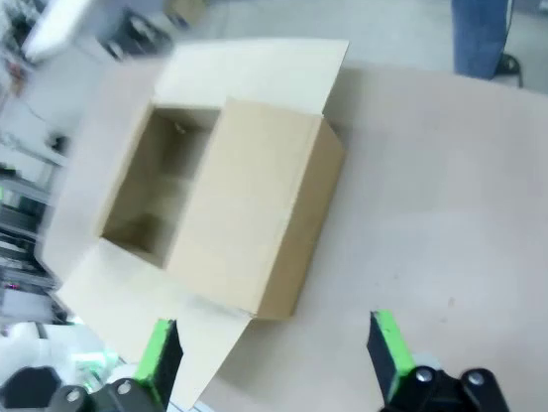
Along the viewing direction, how far away is pixel [343, 286]? 44.9 cm
Camera-to-pixel [407, 298] range? 40.6 cm
What depth would a depth sensor at the camera report for pixel [370, 224]? 45.5 cm
For this image, determine the depth of pixel [170, 169]. 65.8 cm
For this image, is the camera closer to pixel [473, 394] or not, when compared with pixel [220, 69]? Reply YES or NO. YES
Pixel [442, 190] — depth? 42.2 cm
Measure the straight-line distance from pixel [442, 190] to pixel [473, 394]. 38.3 cm
Give me the direct distance from pixel [407, 298] to pixel [343, 286]. 8.6 cm
